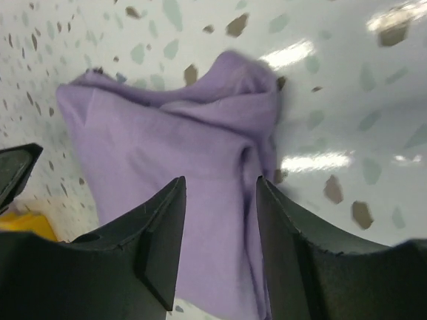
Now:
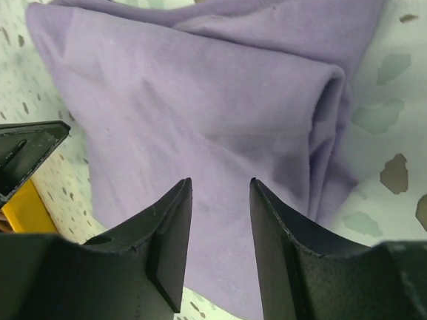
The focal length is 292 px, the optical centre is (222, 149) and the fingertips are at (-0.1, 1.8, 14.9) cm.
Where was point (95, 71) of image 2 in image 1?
[105, 135]
